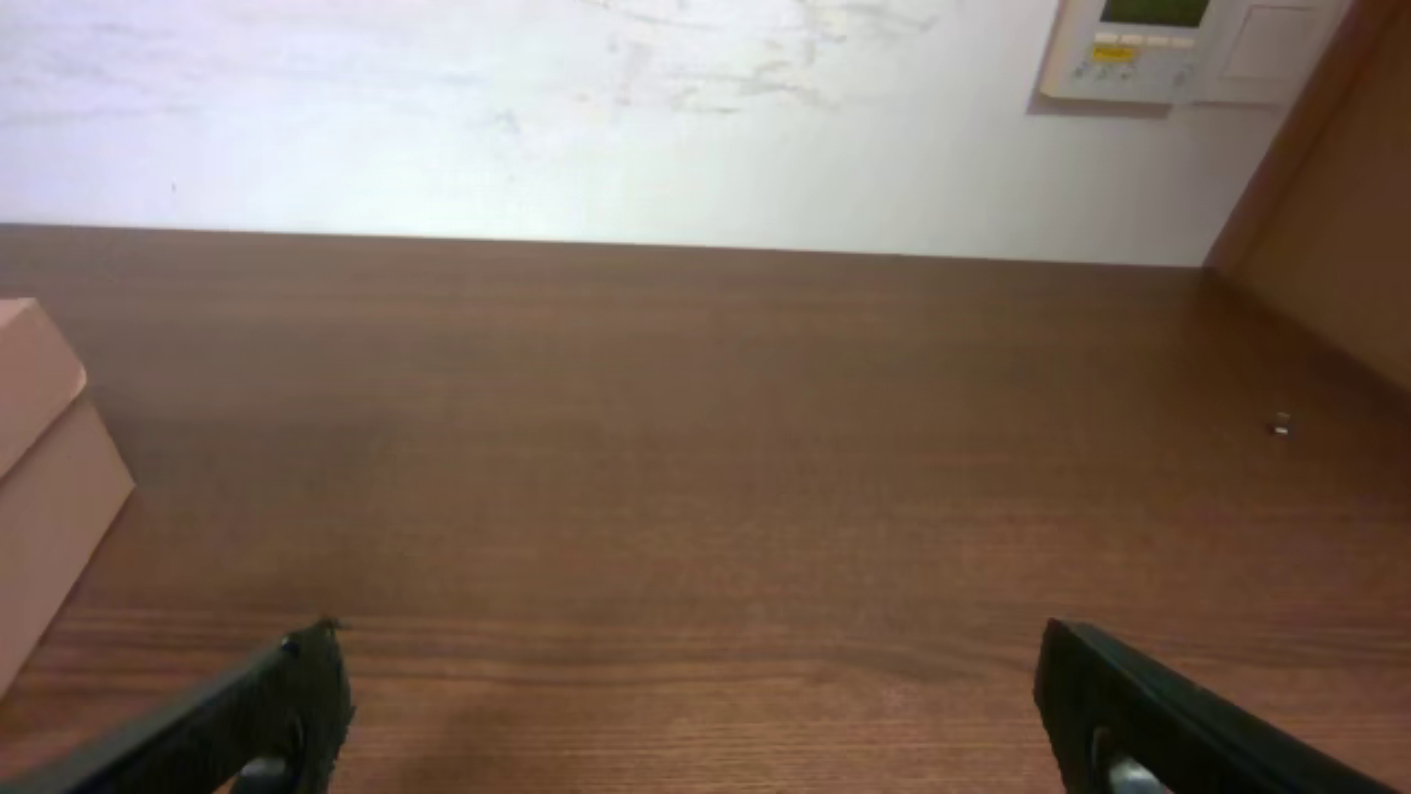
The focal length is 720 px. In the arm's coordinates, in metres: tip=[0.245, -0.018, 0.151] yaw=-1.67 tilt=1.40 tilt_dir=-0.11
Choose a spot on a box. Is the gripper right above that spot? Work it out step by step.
Box: pixel (45, 486)
Where the gripper would land: below the picture
Error right in the picture ≈ -0.246 m
Error up in the picture ≈ 0.145 m
Picture right, in the arm's axes = (cos(yaw), sin(yaw)) = (cos(-1.67), sin(-1.67)) = (-0.099, -0.995)
Picture up, in the arm's axes = (-sin(yaw), cos(yaw)) = (0.995, -0.099)
Move = error right · picture right + error up · picture up = -0.246 · (-0.099, -0.995) + 0.145 · (0.995, -0.099) = (0.169, 0.230) m
New position = tip + move = (0.245, -0.018) + (0.169, 0.230) = (0.414, 0.212) m
Distance to move = √(0.169² + 0.230²) = 0.285 m
Lined up (within 0.02 m)? 0.285 ≥ 0.02, so no
